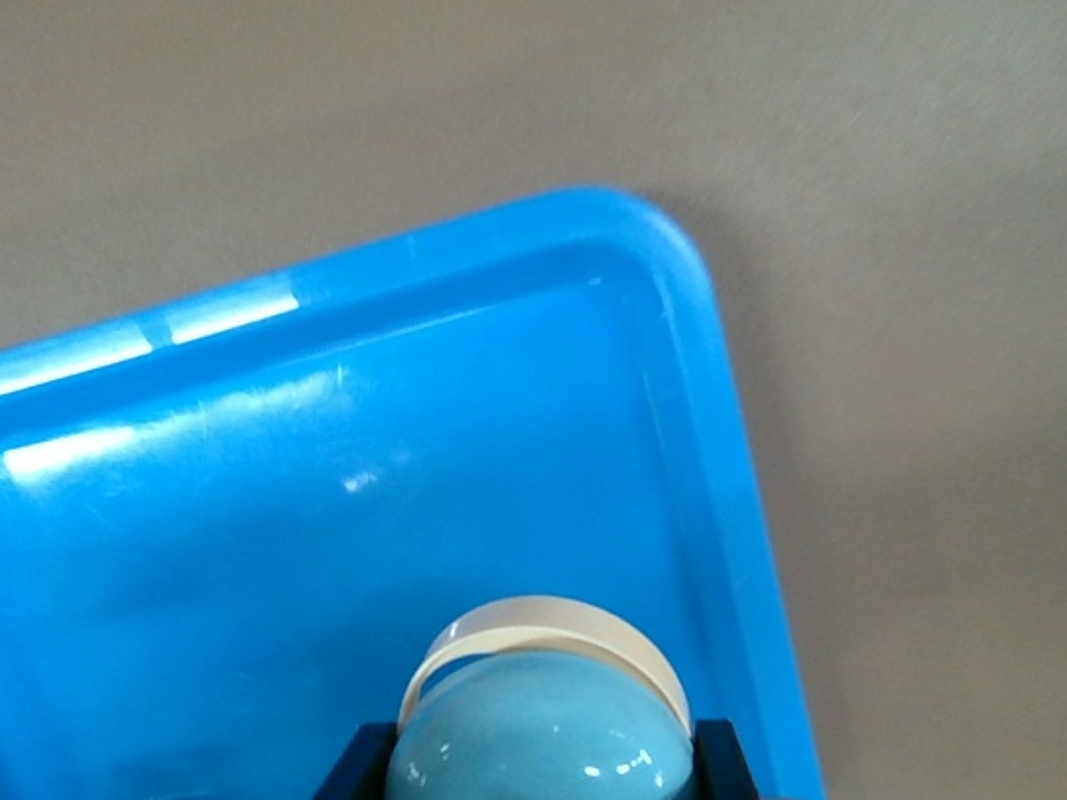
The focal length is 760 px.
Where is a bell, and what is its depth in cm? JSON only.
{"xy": [544, 771], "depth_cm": 12.0}
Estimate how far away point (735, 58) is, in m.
0.221
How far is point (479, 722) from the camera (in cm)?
12.5
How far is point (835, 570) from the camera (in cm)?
25.5
